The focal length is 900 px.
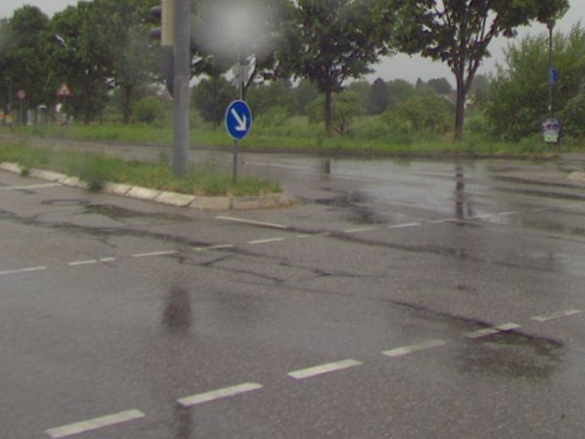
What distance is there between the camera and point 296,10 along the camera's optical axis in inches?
1613

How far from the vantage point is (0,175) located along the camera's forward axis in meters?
18.8

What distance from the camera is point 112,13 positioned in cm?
5970

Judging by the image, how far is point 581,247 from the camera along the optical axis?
30.6 ft

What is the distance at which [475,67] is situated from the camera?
35.1 m

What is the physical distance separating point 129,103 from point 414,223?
54.5 meters

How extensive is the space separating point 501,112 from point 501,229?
103 ft

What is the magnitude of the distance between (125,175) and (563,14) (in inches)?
902

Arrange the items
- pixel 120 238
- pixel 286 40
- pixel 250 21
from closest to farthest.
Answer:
pixel 120 238 < pixel 286 40 < pixel 250 21

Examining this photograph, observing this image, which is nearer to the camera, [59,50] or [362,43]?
[362,43]

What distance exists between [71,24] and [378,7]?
34.6 metres

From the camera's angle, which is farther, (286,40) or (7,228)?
(286,40)

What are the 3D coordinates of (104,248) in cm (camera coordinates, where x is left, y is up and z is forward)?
(195, -27, 942)

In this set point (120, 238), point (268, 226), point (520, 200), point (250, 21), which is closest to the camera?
point (120, 238)

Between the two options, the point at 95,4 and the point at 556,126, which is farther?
the point at 95,4

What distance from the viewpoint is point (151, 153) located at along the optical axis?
54.1 feet

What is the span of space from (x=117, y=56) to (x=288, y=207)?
179ft

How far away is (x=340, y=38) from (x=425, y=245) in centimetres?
3128

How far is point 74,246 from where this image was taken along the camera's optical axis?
9.51 meters

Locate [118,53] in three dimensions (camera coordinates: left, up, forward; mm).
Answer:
(11981, 10918, 60927)

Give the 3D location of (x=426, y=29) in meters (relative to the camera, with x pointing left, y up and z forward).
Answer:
(-5.01, 6.81, 33.12)

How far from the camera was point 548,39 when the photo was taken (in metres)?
40.9

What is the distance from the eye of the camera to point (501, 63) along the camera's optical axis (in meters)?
41.4
